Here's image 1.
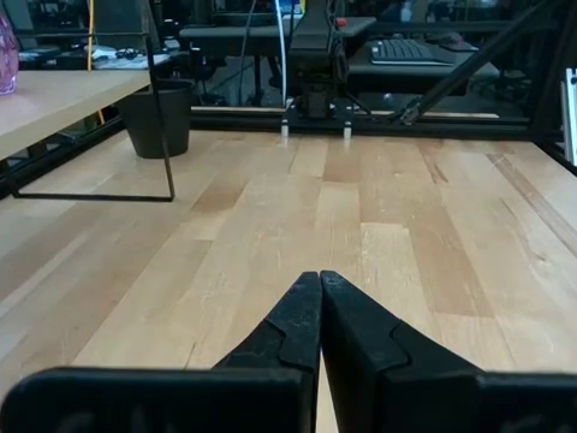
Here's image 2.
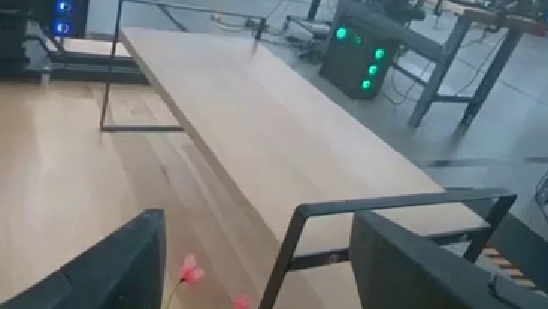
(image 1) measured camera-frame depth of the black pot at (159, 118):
49.3cm
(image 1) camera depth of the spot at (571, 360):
25.5cm
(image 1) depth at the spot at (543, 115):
63.0cm
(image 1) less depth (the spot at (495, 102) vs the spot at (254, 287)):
the spot at (254, 287)
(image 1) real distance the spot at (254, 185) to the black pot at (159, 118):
15.0cm
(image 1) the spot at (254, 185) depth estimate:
49.8cm
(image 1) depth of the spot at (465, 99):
71.5cm
